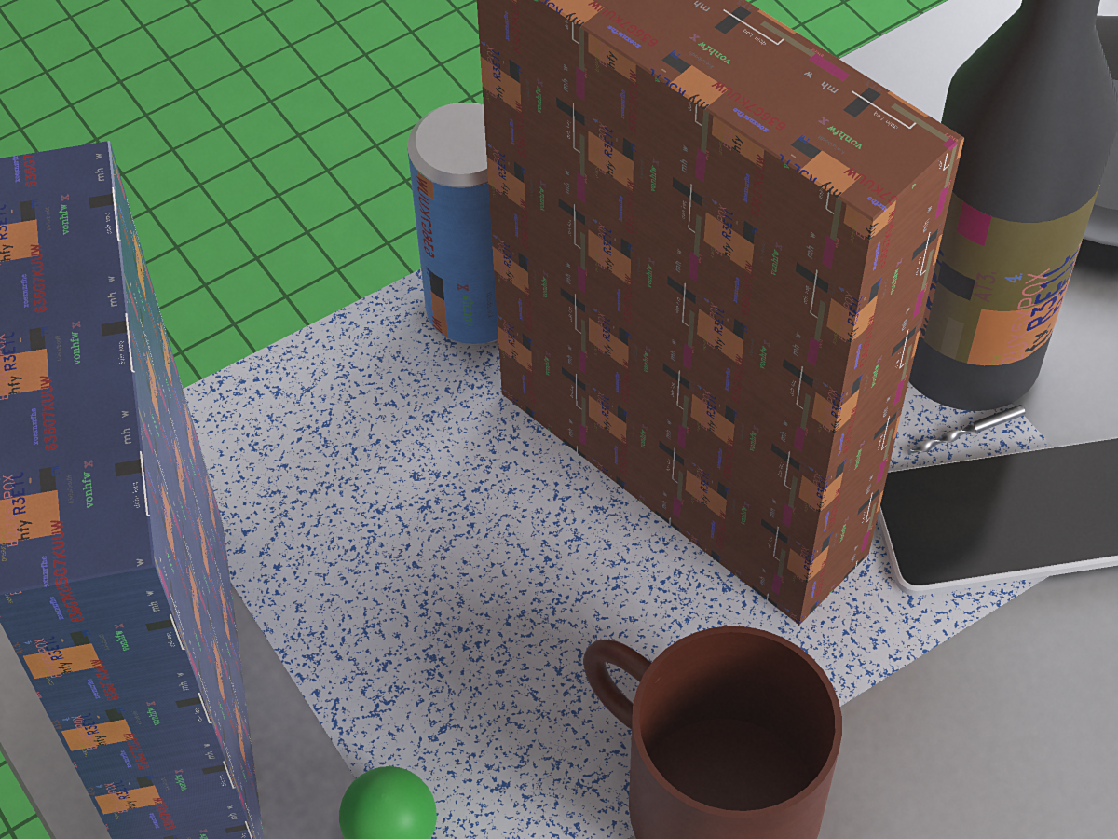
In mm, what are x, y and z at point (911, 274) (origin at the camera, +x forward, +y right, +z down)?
(772, 136, -56)

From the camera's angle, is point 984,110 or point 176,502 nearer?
point 176,502

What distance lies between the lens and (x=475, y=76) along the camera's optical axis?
78.46 inches

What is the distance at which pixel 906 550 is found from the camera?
3.173ft

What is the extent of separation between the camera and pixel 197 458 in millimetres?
901

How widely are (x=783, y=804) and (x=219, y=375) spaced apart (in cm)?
39.5

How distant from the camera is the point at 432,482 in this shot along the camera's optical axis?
100.2cm

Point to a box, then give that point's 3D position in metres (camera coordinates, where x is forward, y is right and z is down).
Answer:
[712, 268], at (0.802, 0.061, -0.061)

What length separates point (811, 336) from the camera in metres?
0.782

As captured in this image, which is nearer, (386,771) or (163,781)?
(163,781)

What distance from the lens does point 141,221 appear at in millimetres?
1895

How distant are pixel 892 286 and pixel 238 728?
0.337 m

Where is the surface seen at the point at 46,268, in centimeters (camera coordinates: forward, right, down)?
(72.2, -18.4, -5.4)

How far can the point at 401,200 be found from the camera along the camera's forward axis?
6.249 ft

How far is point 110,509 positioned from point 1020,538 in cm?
48.2

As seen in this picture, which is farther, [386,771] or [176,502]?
[386,771]

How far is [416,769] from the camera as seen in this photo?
3.004ft

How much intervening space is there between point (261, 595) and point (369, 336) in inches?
6.30
